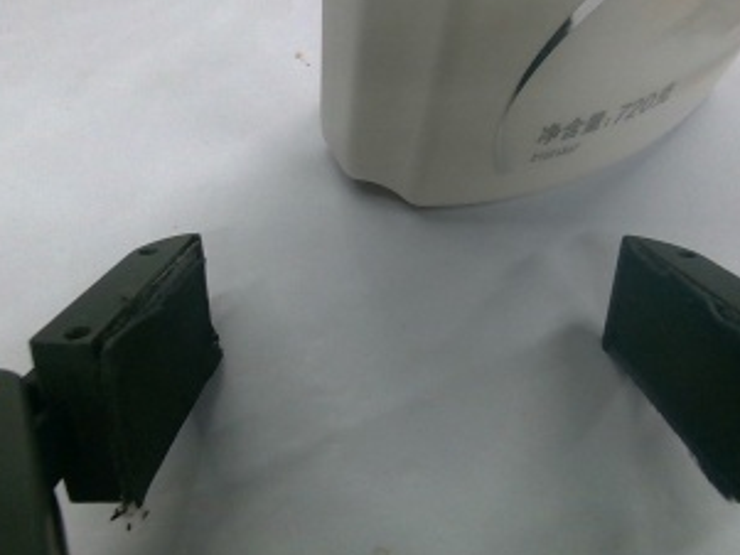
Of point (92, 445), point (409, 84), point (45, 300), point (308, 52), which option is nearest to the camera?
point (92, 445)

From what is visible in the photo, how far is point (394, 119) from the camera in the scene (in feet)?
0.313

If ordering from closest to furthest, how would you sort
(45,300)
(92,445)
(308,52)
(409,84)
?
(92,445) < (409,84) < (45,300) < (308,52)

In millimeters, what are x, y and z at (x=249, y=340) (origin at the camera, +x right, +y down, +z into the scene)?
(-24, 13, 107)

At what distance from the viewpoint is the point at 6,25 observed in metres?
0.142

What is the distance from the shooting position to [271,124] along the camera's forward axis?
0.423ft

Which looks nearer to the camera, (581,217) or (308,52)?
(581,217)

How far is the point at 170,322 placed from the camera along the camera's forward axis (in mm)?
78

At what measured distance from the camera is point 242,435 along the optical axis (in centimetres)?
10.0

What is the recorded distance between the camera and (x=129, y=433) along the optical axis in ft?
0.222

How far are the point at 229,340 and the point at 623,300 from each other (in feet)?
0.240

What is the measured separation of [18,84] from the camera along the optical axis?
134 millimetres

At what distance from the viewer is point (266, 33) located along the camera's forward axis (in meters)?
0.141

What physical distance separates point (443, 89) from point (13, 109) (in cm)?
11.0

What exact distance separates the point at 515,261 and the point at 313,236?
44 millimetres

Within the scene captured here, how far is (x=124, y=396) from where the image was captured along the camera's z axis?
0.066 m

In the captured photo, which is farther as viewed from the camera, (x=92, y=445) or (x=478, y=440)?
(x=478, y=440)

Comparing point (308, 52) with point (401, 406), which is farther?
point (308, 52)

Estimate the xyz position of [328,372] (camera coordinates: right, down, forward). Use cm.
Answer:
(-0.8, 1.8, 10.4)

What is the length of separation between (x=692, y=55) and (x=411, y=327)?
0.244ft

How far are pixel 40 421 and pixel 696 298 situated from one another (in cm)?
8.5

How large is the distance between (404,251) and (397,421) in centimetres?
3.6

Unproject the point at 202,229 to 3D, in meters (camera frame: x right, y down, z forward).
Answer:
(-0.037, -0.011, 0.117)
